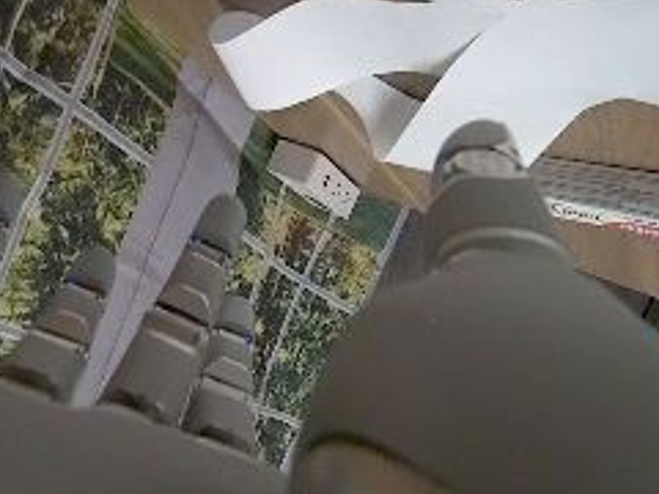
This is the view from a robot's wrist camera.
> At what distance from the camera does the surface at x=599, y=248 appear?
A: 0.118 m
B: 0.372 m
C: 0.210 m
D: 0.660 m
D
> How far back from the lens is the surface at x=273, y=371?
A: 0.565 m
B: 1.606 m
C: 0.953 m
C
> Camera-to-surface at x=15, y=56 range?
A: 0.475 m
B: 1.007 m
A
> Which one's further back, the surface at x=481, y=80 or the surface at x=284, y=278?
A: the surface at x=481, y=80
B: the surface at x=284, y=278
B
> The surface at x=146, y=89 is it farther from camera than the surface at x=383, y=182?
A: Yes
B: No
B
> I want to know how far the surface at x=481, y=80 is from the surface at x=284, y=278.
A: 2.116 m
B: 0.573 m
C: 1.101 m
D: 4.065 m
B
